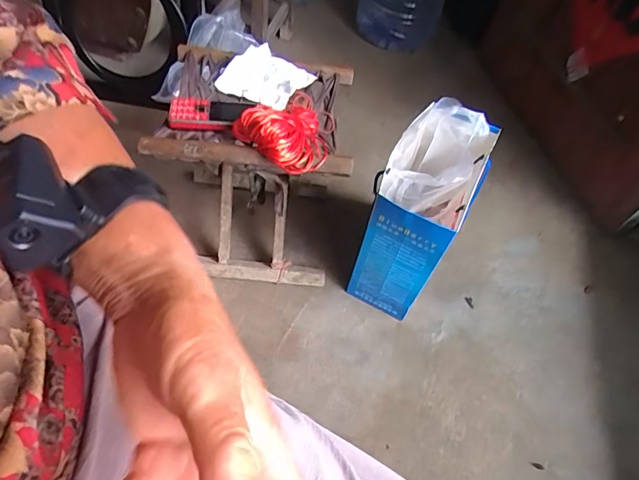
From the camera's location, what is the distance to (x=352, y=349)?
2.513 feet

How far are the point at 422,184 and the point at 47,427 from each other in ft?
1.63

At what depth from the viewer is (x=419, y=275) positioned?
0.67 m

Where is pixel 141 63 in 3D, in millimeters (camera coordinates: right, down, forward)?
(-513, -510, 1258)

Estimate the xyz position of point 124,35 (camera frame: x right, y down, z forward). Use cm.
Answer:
(-48.9, -51.1, 109.1)

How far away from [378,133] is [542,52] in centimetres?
42.7

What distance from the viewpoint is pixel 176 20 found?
37.06 inches

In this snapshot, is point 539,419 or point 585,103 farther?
point 585,103

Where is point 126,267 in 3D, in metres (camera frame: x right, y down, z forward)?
(-0.097, 0.014, 0.220)

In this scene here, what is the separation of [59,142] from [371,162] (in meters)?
0.88

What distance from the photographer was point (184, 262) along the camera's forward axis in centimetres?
22.1

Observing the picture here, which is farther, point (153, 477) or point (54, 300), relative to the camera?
point (54, 300)

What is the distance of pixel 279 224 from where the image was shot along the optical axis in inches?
30.76

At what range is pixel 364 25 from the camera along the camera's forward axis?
1.40m

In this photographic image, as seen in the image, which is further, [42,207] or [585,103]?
[585,103]

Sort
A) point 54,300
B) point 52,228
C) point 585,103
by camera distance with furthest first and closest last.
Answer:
point 585,103 → point 54,300 → point 52,228

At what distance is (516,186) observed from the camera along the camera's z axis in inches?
41.26

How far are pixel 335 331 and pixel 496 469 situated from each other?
0.33m

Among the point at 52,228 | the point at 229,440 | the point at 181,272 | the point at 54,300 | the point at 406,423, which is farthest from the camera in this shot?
the point at 406,423

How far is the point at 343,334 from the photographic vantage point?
0.78 m

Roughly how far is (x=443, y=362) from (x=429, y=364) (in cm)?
2.5

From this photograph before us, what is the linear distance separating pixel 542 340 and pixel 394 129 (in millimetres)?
646

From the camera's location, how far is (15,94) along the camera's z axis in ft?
0.81
